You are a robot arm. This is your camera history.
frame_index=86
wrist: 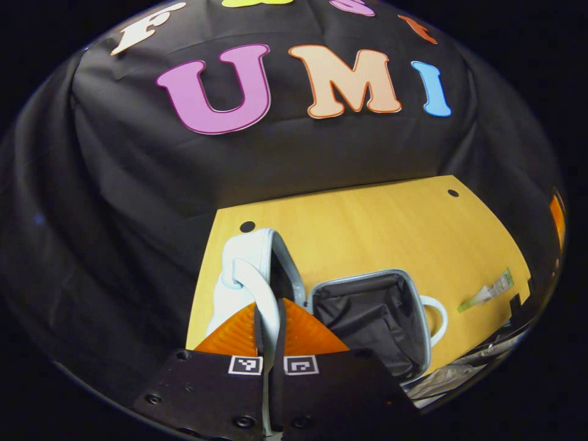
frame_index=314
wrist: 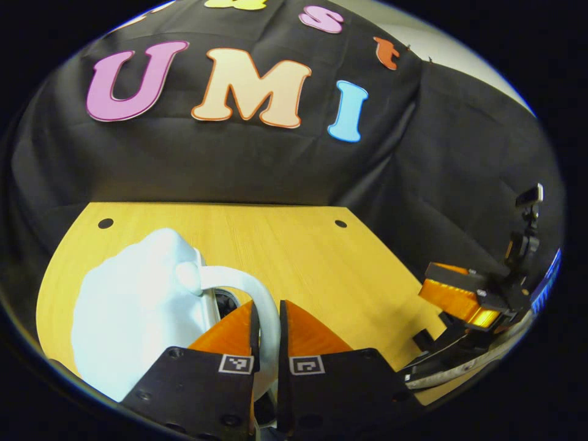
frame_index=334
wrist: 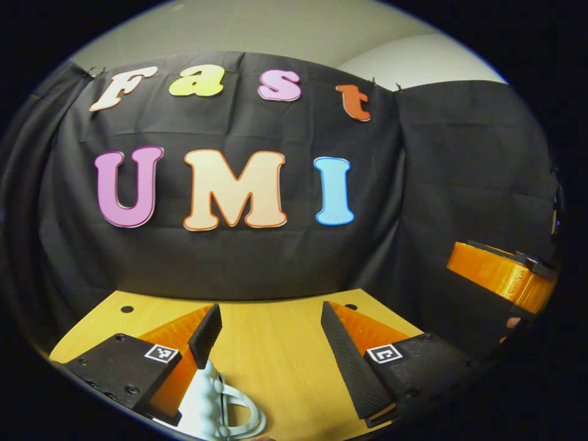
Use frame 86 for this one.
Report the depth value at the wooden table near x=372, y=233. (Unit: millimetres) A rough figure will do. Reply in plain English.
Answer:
507 millimeters from the camera.
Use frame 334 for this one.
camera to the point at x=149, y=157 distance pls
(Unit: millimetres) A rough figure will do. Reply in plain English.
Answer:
Around 496 millimeters.
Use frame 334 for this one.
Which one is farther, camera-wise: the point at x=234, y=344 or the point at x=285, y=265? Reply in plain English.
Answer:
The point at x=285, y=265 is the more distant one.
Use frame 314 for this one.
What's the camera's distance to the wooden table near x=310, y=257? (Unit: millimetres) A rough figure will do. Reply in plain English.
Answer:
It's roughly 576 millimeters from the lens.
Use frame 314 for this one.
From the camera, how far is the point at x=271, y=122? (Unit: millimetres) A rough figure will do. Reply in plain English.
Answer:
Maybe 556 millimeters.
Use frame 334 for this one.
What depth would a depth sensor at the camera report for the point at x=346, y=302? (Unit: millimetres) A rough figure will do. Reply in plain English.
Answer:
696 millimeters, roughly.
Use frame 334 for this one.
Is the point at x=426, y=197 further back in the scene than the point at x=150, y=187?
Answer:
Yes
